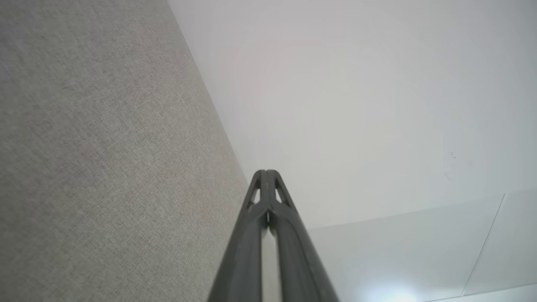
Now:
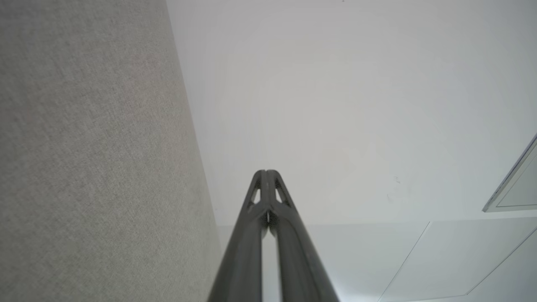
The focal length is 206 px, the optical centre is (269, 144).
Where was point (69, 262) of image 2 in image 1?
[154, 271]
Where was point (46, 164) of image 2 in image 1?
[127, 196]
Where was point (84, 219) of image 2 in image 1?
[160, 235]
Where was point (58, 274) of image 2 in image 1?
[148, 281]
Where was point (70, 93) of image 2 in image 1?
[134, 139]
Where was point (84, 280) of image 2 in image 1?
[167, 286]
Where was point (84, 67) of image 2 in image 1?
[140, 117]
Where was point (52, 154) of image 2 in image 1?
[130, 188]
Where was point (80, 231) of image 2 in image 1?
[159, 245]
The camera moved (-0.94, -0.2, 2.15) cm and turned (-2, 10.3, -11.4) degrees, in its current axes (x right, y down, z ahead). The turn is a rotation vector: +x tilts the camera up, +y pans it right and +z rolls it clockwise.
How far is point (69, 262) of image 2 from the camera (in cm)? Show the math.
In image 1: (154, 271)
Lens distortion: too large to triangulate
Estimated depth ≈ 13.2 cm
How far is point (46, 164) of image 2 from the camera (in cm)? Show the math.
In image 1: (127, 196)
Lens distortion: too large to triangulate
Estimated depth ≈ 12.3 cm
